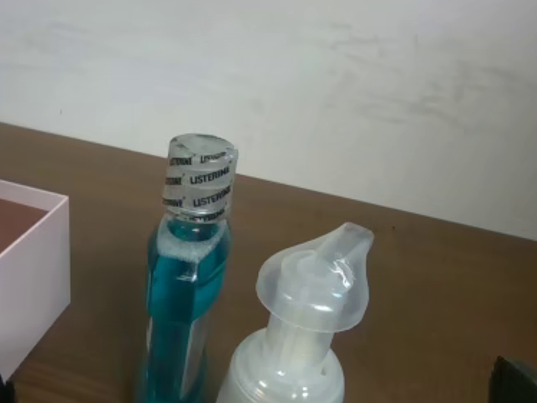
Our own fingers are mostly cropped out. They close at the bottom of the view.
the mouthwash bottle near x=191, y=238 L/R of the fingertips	left
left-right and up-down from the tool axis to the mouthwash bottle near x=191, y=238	left by 0.018 meters, down by 0.023 meters
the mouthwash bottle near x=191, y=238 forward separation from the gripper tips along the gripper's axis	0.115 meters
